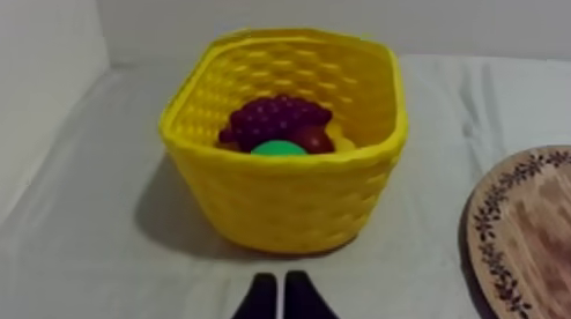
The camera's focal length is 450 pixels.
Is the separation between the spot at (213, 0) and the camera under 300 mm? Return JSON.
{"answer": false}
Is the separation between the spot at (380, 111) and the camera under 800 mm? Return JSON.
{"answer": true}
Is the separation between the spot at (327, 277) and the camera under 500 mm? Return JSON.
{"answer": true}
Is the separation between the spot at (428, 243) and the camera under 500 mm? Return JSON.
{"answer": true}
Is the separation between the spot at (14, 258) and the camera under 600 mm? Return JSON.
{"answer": true}
